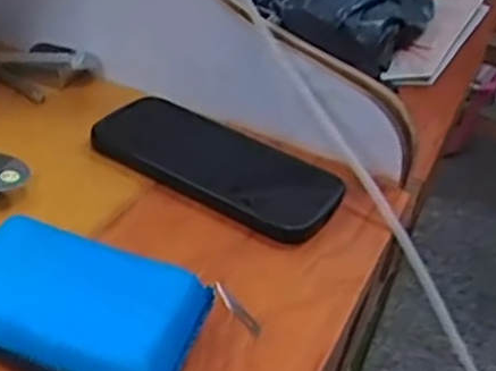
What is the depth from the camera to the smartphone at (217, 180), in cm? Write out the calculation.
Opposite edges: (102, 117), (328, 219)
Real span across the view ~ 16.2 cm
Span in pixels = sqrt((328 - 102)**2 + (219 - 117)**2) = 248 px
Focal length ~ 750 px
Depth = focal length * real span / span in pixels = 750 * 16.2 / 248 = 49.0 cm
